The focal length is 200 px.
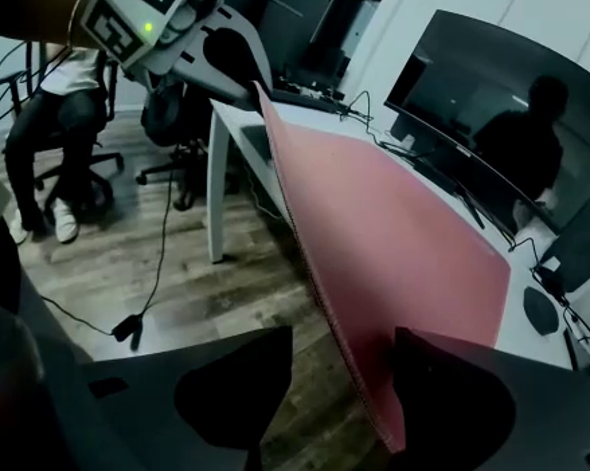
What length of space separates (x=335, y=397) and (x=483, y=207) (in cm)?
87.4

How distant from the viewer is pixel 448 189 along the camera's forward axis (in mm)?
419

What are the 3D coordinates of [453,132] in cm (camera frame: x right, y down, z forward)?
(39.6, -27.3, 38.8)

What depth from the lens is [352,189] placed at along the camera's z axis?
0.24 meters

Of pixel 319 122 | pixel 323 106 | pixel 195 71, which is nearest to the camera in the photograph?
pixel 195 71

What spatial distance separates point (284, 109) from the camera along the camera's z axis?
46.4cm

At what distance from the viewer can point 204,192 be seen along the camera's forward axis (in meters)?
1.31

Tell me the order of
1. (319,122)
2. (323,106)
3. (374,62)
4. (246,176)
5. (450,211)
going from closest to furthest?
(450,211), (319,122), (323,106), (374,62), (246,176)

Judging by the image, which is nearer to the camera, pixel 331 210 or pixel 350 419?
pixel 331 210

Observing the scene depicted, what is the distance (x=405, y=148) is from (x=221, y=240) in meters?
0.84

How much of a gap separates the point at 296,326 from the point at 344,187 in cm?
79.9

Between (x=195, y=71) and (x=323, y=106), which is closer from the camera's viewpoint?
(x=195, y=71)

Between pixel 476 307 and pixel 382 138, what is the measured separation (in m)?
0.61

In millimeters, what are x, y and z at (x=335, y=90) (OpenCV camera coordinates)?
(153, -646, 776)

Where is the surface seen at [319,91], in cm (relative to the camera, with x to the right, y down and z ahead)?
(7.8, -60.8, 75.3)

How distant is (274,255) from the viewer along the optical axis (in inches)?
44.88

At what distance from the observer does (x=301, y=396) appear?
676 millimetres

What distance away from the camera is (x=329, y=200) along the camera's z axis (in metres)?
0.21

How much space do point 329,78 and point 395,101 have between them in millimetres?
496

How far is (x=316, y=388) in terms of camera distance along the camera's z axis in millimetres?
706

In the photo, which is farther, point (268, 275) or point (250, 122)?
point (268, 275)

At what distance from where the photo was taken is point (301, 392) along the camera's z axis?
2.254 feet

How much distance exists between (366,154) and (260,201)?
3.637ft
